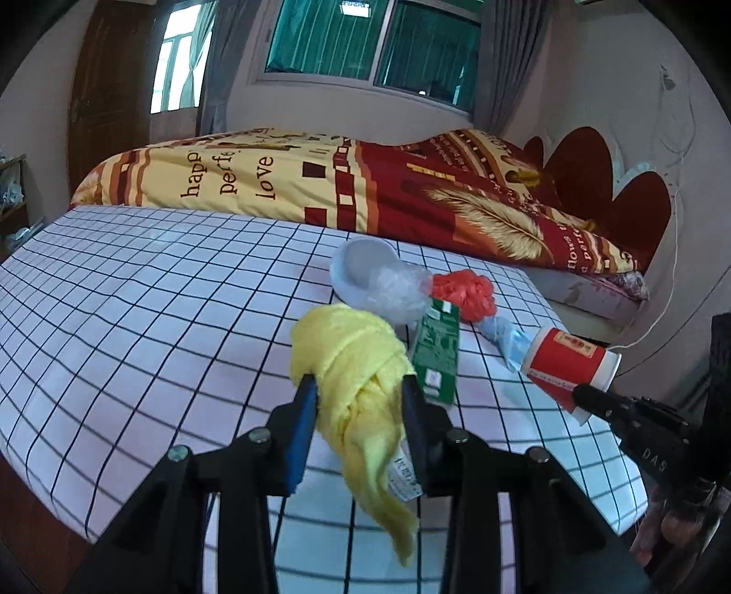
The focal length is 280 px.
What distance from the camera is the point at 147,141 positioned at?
5.538 ft

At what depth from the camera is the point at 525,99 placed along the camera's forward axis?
1332 millimetres

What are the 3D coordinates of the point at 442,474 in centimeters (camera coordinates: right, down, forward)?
(2.3, 4.4, 6.4)

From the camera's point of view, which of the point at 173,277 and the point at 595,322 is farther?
the point at 595,322

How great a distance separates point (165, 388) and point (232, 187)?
456mm

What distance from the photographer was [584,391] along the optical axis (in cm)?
15.2

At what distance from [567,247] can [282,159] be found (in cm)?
71.2

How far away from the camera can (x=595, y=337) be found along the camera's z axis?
0.743 meters

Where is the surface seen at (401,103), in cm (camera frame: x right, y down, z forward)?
(30.5, -144.3, 151.6)

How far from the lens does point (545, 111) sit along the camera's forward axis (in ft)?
4.115

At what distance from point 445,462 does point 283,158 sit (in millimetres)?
587

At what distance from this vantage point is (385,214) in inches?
20.46

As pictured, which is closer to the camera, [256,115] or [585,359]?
[585,359]

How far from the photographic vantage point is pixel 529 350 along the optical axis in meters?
0.206

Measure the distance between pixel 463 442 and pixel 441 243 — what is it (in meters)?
0.512

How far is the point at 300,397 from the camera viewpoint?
0.316 ft

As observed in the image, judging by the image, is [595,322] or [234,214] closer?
[234,214]

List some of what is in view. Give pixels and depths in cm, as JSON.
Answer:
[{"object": "red cup", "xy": [567, 357], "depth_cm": 17.6}, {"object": "checked tablecloth", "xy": [137, 329], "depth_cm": 22.8}, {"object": "knotted yellow cloth", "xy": [347, 347], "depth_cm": 11.5}]
